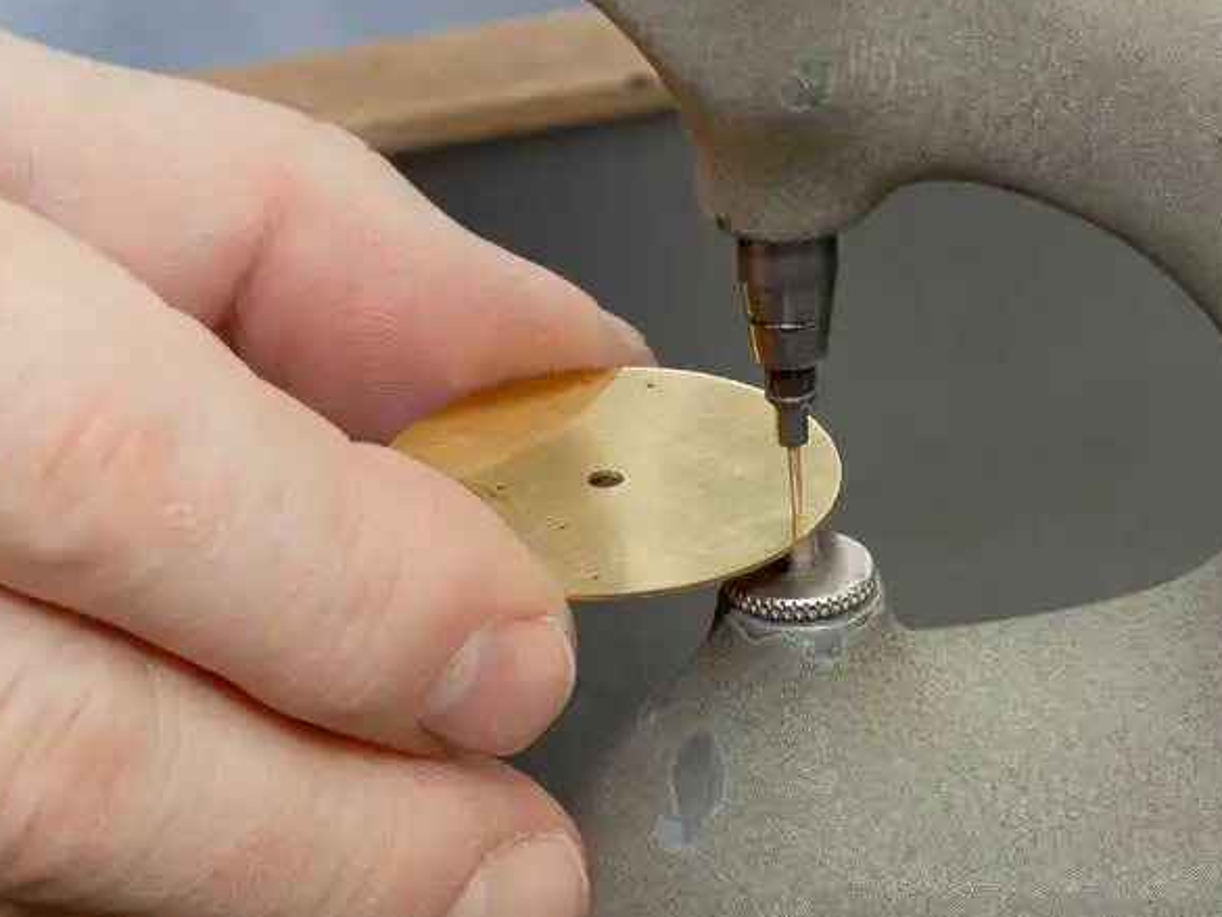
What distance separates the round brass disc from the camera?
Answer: 40.4 centimetres
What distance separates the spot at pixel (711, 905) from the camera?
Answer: 39.5 centimetres
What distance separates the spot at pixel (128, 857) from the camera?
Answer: 37.4 centimetres
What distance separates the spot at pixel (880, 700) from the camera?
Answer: 40.1 centimetres
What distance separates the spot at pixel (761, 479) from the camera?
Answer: 40.1 centimetres
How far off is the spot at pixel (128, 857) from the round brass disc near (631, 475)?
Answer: 5.2 centimetres
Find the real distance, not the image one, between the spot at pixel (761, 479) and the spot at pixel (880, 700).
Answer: 2.0 centimetres
